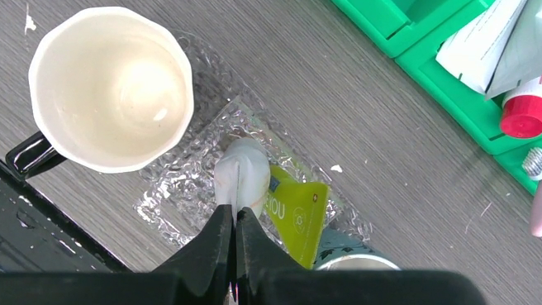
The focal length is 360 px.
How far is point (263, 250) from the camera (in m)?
0.095
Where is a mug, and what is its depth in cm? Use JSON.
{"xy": [130, 115], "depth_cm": 28.1}
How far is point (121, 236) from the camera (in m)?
0.311
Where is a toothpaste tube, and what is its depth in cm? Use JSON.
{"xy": [529, 104], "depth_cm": 25.0}
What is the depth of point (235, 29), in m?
0.295
